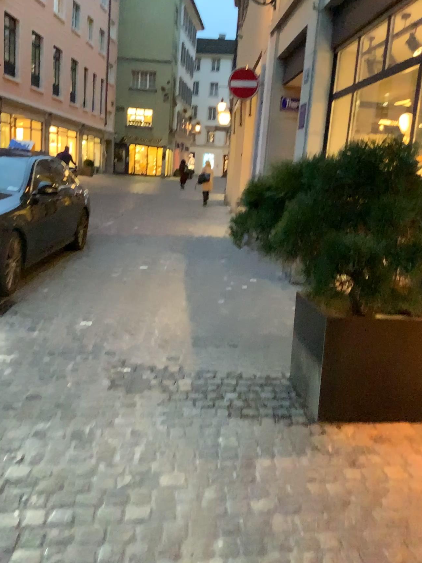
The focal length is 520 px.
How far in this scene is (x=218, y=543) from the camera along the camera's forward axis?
1893 millimetres

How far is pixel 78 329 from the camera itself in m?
4.32

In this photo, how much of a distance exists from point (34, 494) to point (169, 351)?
1844 mm

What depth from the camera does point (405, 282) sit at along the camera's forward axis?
7.91ft

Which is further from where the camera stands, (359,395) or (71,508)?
(359,395)

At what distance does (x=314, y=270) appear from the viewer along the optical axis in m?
2.43

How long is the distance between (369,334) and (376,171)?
32.8 inches

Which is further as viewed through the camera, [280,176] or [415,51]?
[415,51]

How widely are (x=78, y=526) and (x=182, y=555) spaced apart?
0.41m

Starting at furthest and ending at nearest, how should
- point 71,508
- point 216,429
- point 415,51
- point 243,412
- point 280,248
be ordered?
point 415,51 → point 243,412 → point 216,429 → point 280,248 → point 71,508

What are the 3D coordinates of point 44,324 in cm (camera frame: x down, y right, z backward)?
(36, -141, -443)

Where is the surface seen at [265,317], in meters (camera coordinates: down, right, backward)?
(0.33, 0.51, -4.91)

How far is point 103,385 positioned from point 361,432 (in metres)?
1.53

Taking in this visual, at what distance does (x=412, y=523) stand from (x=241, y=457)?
790 mm

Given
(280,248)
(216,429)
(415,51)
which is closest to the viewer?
(280,248)

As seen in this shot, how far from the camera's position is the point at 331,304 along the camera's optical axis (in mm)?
2404

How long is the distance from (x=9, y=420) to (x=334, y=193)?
79.6 inches

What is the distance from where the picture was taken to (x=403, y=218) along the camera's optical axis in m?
2.48

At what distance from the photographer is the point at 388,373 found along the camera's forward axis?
9.12 ft

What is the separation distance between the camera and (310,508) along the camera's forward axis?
2.12 m

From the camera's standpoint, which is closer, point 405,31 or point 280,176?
point 280,176

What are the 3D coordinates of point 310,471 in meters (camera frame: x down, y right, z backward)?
(0.87, 0.45, -2.39)

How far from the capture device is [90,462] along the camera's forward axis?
7.81 feet
